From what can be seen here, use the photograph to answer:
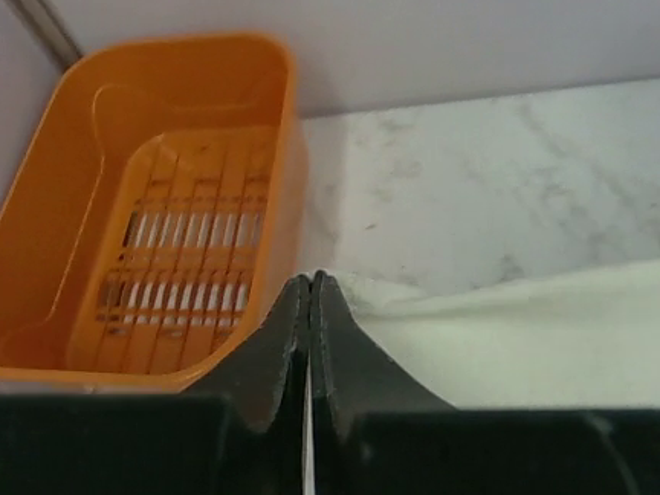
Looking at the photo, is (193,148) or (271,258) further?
(193,148)

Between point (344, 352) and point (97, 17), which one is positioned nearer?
point (344, 352)

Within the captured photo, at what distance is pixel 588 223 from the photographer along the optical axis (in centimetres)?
64.4

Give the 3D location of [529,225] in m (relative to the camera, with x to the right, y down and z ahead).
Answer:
(0.217, -0.025, 0.656)

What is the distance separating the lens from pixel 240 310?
645 millimetres

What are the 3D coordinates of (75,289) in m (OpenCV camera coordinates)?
(-0.284, 0.047, 0.663)

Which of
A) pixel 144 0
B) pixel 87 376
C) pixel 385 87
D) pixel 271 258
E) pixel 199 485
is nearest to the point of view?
pixel 199 485

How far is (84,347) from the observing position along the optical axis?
2.133 ft

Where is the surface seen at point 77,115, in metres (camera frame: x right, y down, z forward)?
(-0.296, -0.155, 0.684)

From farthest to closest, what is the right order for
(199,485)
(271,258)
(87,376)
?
(271,258) > (87,376) > (199,485)

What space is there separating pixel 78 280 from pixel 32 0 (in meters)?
0.307

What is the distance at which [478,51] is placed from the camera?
26.72 inches

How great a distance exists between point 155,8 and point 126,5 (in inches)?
1.25

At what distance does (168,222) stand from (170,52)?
0.200 meters

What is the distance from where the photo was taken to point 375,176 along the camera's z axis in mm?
722

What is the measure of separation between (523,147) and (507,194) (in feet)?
0.230

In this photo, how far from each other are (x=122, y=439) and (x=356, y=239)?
0.653m

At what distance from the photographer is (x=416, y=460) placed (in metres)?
0.032

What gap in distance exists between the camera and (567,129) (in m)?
0.709

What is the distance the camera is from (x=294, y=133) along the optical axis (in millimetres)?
611

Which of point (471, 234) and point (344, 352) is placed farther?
point (471, 234)

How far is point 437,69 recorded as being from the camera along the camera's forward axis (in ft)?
2.312

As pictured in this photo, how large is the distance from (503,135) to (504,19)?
0.460 feet
